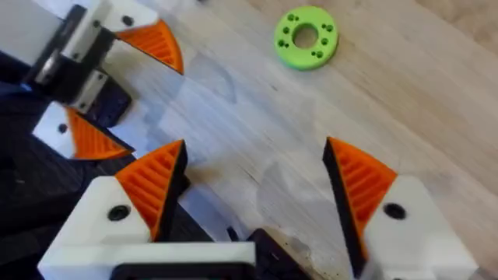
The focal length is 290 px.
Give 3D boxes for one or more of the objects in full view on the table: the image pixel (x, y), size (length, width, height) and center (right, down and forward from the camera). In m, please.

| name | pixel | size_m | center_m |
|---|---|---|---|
| green plastic ring | [315, 57] | [0.090, 0.086, 0.021] | [0.082, -0.145, 0.409] |

